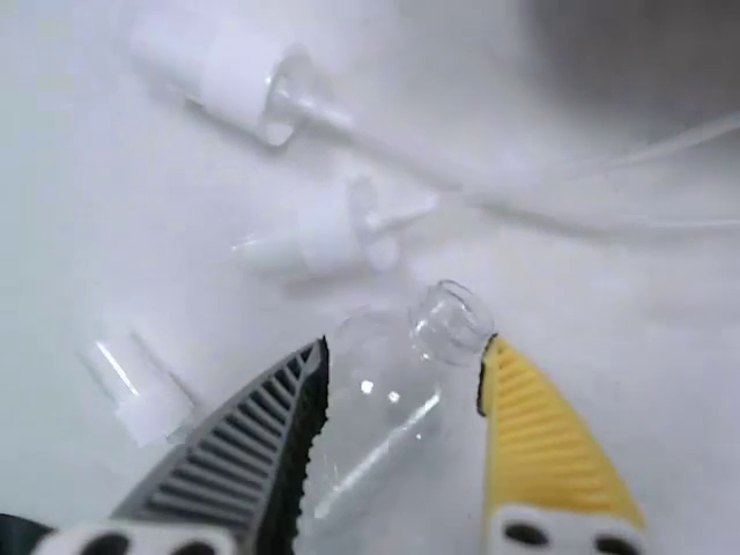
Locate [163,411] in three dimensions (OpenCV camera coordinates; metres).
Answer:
(-0.082, 0.052, 0.207)

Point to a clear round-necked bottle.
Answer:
[386,408]

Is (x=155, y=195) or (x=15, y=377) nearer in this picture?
(x=155, y=195)

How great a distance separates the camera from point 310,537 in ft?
0.687

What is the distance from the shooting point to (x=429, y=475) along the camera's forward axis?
0.177 m

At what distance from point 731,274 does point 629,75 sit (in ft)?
0.170

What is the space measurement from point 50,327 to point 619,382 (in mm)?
211

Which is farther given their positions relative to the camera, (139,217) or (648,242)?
(139,217)

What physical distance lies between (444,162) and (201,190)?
0.077m

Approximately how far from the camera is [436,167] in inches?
5.29

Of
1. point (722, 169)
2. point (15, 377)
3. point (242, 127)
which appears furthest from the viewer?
point (15, 377)

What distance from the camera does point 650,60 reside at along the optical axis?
0.111 metres

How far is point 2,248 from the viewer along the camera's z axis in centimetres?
20.6

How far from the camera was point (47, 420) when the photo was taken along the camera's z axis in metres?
0.241

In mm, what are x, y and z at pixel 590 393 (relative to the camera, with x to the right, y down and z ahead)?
(61, 31, 144)

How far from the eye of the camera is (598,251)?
0.424ft

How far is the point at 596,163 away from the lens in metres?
0.122

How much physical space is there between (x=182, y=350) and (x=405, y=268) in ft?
0.312
